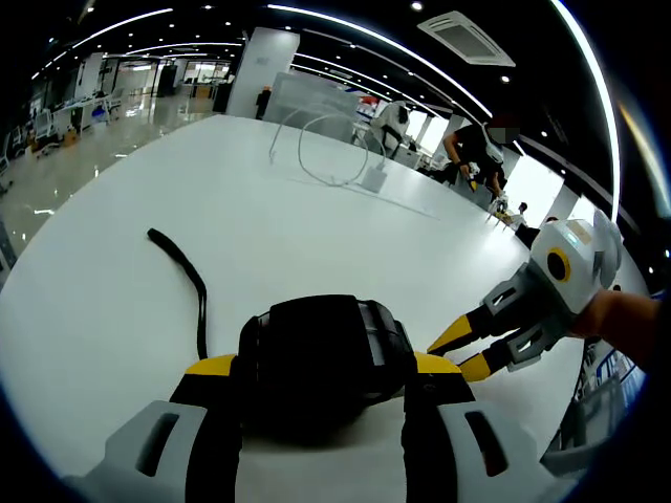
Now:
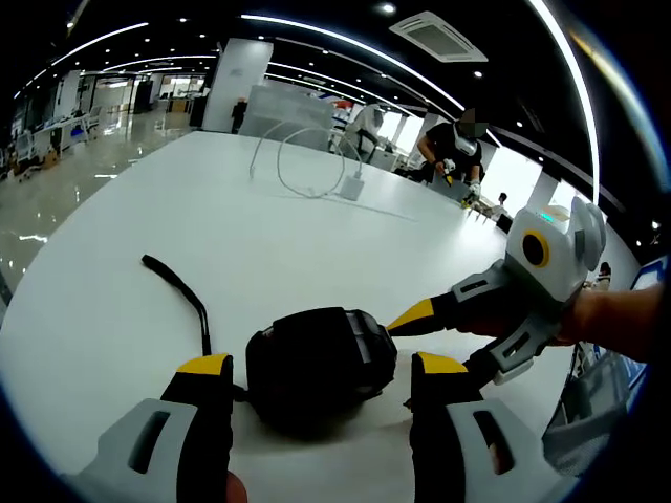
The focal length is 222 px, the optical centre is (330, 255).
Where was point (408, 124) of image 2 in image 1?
[433, 124]
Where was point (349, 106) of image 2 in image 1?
[375, 102]
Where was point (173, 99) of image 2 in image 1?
[197, 84]
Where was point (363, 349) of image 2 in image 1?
[375, 348]
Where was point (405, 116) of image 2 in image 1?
[430, 116]
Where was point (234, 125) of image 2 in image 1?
[258, 112]
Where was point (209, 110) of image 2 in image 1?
[233, 97]
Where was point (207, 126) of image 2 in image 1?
[230, 112]
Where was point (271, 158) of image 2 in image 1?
[291, 144]
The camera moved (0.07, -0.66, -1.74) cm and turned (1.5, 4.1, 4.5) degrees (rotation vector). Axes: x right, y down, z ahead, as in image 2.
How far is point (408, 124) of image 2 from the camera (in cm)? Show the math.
Match in image 1: (433, 124)
Lens distortion: too large to triangulate
Depth by eye ≈ 542.8 cm
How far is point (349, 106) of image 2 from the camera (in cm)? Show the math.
Match in image 1: (375, 102)
Lens distortion: too large to triangulate
Depth by eye ≈ 530.5 cm
